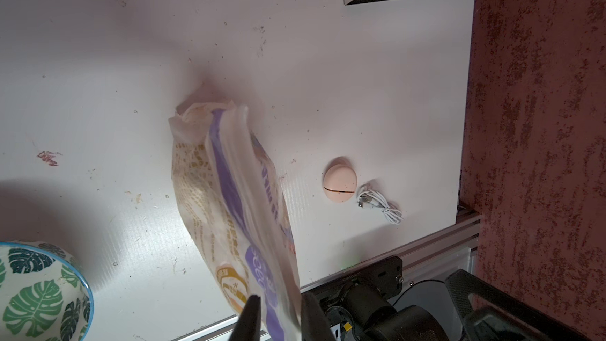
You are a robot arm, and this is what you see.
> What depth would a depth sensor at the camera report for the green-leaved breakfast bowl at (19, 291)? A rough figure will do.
It's roughly 22 cm from the lens.
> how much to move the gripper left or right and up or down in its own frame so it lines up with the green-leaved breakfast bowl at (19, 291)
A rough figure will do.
Move 25 cm to the left and 11 cm down.
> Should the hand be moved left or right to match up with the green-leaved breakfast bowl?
Confirmed: left.
